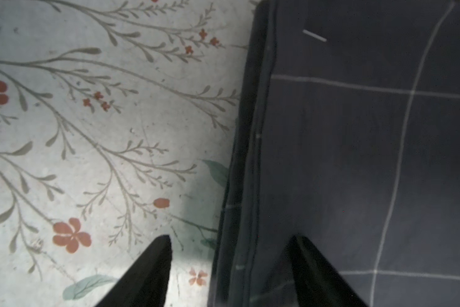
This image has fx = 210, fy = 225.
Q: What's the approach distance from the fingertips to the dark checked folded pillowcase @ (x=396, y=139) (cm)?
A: 2.0 centimeters ahead.
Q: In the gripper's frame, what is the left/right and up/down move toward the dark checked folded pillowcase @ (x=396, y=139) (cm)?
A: Go 7.3 centimeters right and 4.2 centimeters up.
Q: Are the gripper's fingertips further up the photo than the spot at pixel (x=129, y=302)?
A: Yes.
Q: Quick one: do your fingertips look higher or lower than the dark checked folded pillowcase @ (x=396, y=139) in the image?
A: In the image, the fingertips appear lower than the dark checked folded pillowcase @ (x=396, y=139).
